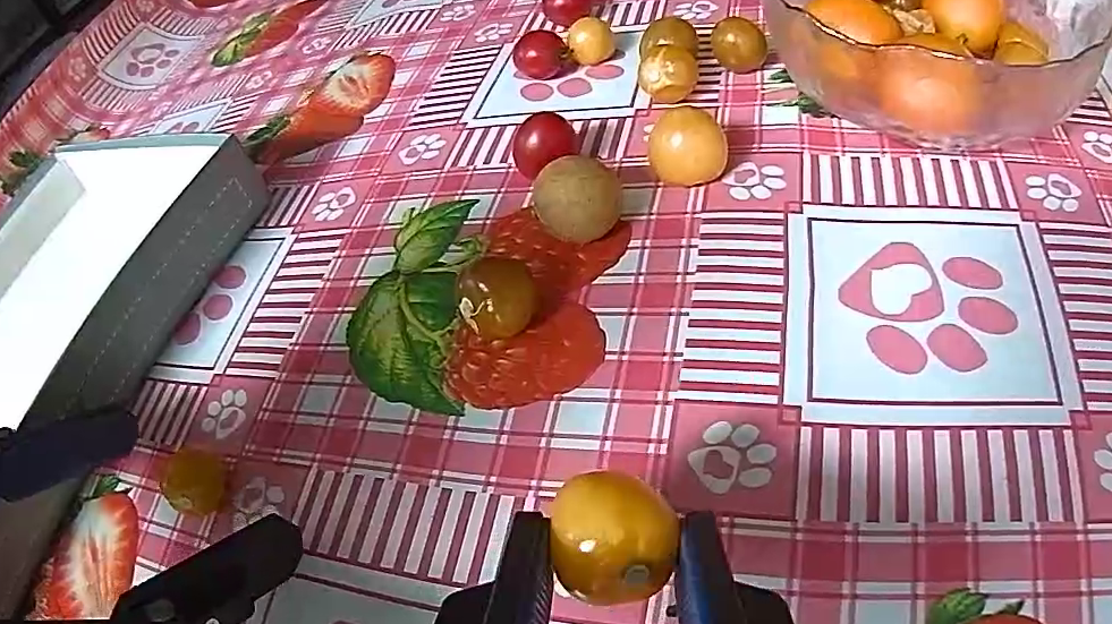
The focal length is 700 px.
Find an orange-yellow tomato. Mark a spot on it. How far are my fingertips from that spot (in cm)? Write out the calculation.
Where the fingertips would meet: at (614, 552), depth ≈ 12.9 cm
Orange-yellow tomato: at (611, 524), depth ≈ 10.7 cm
Ahead = object depth − fingertip depth = 10.7 − 12.9 = -2.2 cm
Right of the fingertips ≈ -0.1 cm
Down from the fingertips ≈ -1.1 cm
Distance = √(ahead² + right² + down²) = √((-2.2)² + (-0.1)² + (-1.1)²) = 2.5 cm
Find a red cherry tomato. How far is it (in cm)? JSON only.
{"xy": [548, 136], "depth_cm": 21.2}
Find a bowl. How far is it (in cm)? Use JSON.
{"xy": [932, 100], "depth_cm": 16.8}
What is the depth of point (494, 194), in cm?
23.1
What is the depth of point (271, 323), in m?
0.220
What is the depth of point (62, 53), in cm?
36.4
